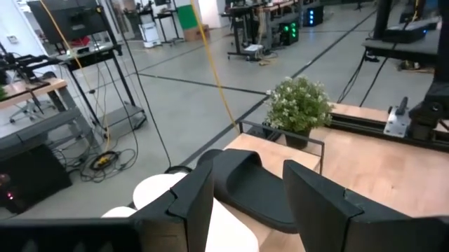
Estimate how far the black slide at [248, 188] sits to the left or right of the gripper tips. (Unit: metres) Right: 0.026 meters
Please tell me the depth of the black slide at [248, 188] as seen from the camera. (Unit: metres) 0.373 meters
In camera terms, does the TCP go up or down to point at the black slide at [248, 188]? Down
